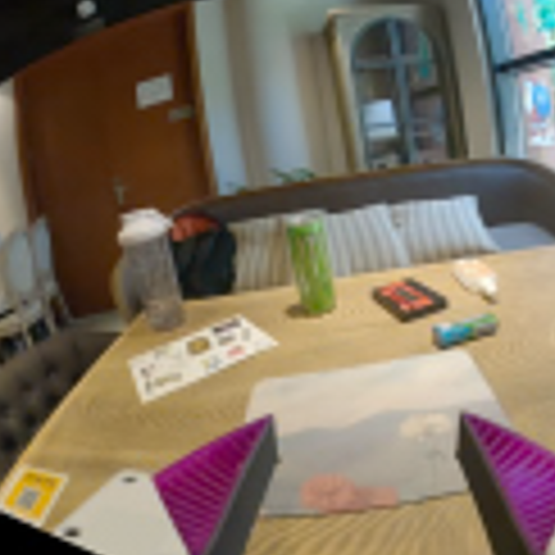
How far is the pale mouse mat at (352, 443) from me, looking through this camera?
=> 34.7cm
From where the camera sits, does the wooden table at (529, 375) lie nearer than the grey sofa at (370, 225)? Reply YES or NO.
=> YES
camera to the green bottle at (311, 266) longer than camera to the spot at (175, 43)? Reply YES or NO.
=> NO
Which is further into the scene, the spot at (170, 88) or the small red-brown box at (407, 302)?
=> the spot at (170, 88)
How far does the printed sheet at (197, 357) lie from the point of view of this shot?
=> 59.7cm
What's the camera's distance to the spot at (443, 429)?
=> 32.8cm
